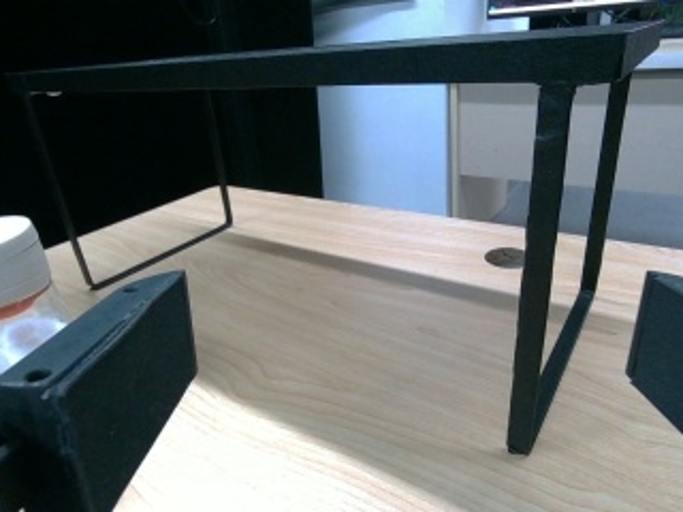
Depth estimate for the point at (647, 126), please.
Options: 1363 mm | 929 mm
1363 mm
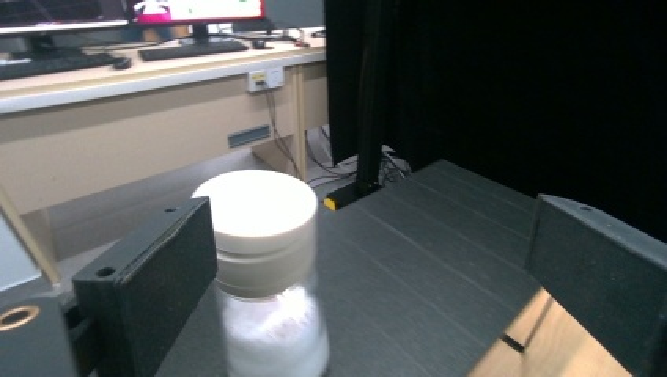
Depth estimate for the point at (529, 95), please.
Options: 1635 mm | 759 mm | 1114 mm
1114 mm
